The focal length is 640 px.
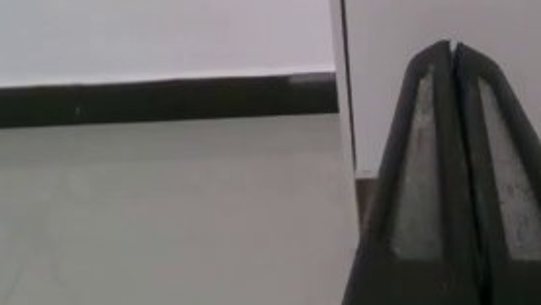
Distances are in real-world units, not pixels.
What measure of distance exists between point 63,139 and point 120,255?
0.214 metres

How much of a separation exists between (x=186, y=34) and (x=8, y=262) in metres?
0.325

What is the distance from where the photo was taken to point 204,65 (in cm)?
84.0

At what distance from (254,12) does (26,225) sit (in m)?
0.365

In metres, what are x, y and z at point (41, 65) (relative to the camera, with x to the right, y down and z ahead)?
(-0.282, -0.112, 0.860)

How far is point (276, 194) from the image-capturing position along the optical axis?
2.594ft

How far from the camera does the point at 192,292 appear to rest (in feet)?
2.385

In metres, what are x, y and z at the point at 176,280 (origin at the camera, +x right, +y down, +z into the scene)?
(-0.098, 0.137, 0.739)

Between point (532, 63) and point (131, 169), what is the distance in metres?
0.527

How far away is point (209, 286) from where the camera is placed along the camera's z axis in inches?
28.61

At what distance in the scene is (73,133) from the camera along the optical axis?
0.910m

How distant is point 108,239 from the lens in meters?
0.788

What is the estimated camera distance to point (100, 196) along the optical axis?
829 millimetres

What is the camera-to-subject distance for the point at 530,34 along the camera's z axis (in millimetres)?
492

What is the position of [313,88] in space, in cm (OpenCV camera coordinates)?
(5.7, -8.5, 84.5)

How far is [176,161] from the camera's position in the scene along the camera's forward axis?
848 millimetres

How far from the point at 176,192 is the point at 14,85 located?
10.23 inches
